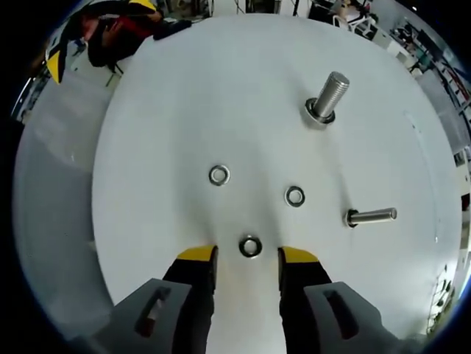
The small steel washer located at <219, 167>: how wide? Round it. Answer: approximately 2 cm
